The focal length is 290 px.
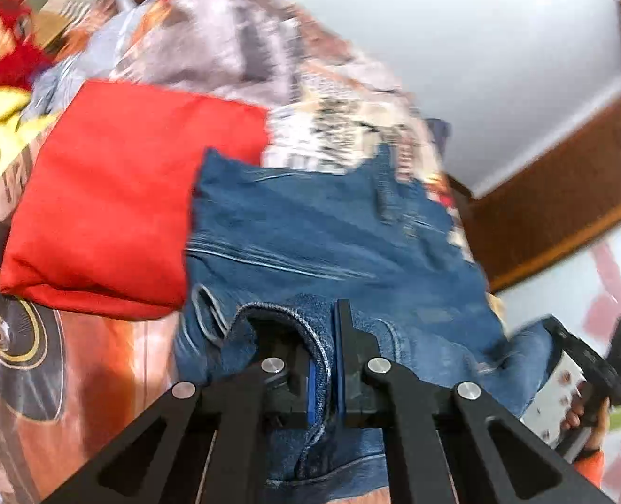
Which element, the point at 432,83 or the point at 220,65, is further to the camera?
the point at 432,83

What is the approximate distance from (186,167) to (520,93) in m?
1.927

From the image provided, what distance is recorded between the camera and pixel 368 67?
58.7 centimetres

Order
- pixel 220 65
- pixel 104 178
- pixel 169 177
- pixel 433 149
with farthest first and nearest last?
pixel 433 149 → pixel 220 65 → pixel 169 177 → pixel 104 178

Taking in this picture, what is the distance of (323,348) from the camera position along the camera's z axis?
0.284 ft

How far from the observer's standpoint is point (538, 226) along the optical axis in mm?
1504

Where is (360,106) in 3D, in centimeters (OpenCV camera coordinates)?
(9.6, -28.4, 50.4)

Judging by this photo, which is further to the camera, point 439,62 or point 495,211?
point 495,211

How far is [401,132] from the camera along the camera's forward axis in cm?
53.2

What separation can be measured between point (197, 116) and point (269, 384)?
0.282 metres

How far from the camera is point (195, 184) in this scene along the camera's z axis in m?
0.229

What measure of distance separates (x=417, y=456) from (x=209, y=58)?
45.5cm

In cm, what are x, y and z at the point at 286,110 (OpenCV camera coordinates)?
(-4.2, -23.0, 43.0)

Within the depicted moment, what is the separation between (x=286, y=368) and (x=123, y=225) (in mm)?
180

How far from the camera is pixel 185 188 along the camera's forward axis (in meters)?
0.230

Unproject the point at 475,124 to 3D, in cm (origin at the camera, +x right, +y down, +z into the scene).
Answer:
(105.0, -81.4, 149.2)

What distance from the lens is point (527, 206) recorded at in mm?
1617

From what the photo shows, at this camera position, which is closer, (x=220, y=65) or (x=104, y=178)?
(x=104, y=178)

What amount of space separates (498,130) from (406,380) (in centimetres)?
207.6

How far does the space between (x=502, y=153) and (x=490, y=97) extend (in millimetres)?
571

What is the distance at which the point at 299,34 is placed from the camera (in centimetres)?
47.6

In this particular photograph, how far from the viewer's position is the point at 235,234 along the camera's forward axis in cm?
22.8

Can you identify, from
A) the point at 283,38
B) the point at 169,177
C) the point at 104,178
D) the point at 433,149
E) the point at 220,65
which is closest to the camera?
the point at 104,178
